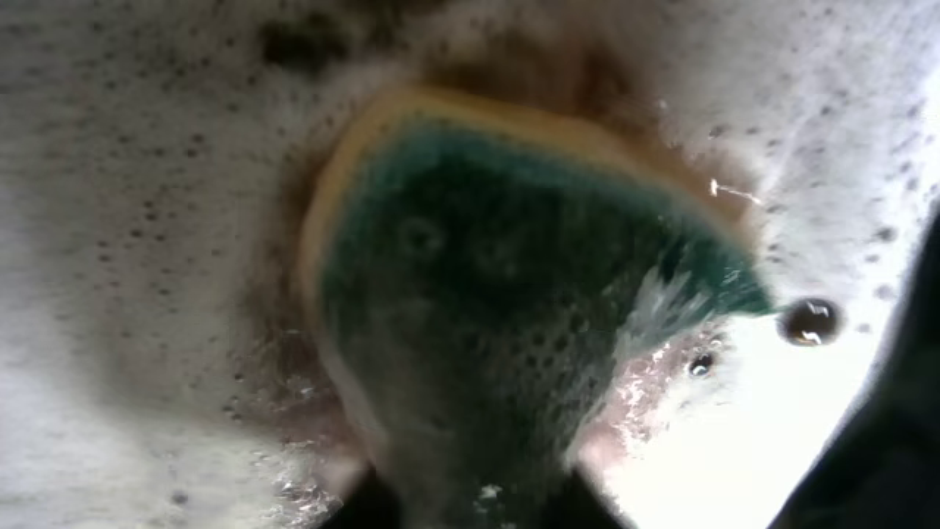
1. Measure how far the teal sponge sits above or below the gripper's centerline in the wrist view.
4 cm up
